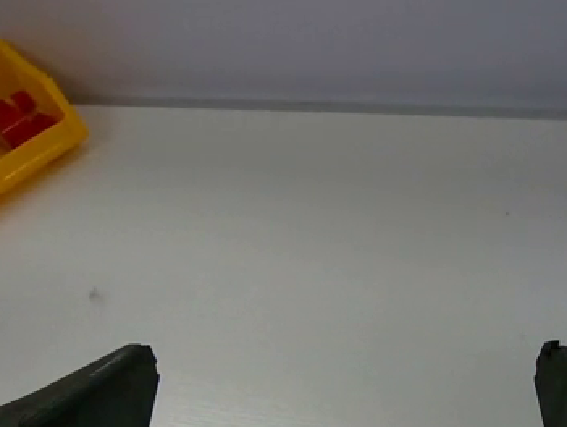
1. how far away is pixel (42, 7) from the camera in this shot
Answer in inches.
Around 28.8 in.
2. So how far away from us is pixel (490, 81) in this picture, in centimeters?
Around 66.7 cm.
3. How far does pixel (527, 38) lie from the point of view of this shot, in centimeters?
Around 62.0 cm.
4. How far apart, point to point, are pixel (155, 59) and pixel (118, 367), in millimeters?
Around 662 mm.
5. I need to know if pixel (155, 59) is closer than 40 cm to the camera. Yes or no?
No.
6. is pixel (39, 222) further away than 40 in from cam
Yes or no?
No.
